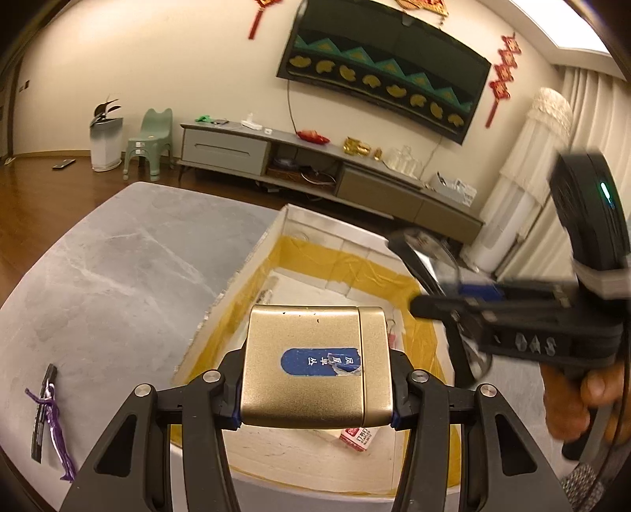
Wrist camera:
Estimate depth: the spot at (175, 190). [centimeters] A rough figure will do. -> around 52 cm
What's the distance from my viewpoint to the spot at (294, 201), in centimeters? A rough figure will do. -> around 169 cm
How far does the spot at (163, 187) lie from the point of view of this shot, in centimeters? A rough figure will do. -> around 52 cm
Depth-wise, the spot at (305, 69) or the spot at (306, 130): which comes first? -> the spot at (305, 69)
Give me the depth of the spot at (221, 237). [centimeters] A rough figure will do. -> around 43 cm
How far is the spot at (126, 303) from where the picture was taken, in centimeters? A rough figure will do. -> around 26 cm
